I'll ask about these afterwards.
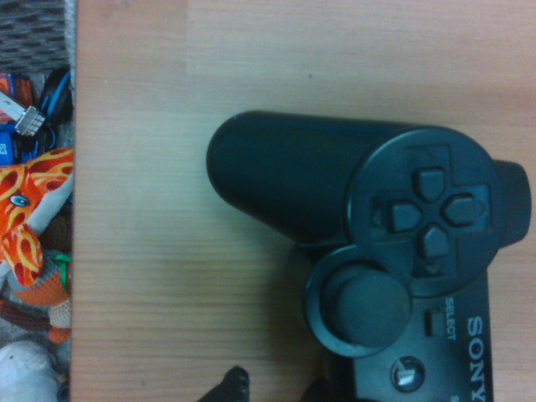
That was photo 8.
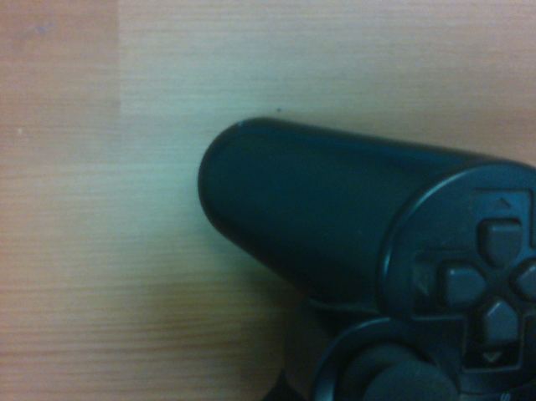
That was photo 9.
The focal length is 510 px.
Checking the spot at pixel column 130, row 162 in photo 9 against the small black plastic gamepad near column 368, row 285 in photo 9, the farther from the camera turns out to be the spot at pixel column 130, row 162 in photo 9.
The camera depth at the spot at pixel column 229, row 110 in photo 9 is 14 cm.
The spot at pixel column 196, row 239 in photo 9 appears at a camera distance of 14 cm.
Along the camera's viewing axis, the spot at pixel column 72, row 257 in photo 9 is 14 cm out.
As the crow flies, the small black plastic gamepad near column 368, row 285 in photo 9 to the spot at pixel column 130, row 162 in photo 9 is 8 cm.
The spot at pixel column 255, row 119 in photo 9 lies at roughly 13 cm from the camera.
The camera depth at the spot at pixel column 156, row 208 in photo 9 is 14 cm.
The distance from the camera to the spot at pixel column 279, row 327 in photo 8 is 18 cm.
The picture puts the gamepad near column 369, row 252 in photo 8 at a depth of 13 cm.
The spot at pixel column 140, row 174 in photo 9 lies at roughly 14 cm from the camera.
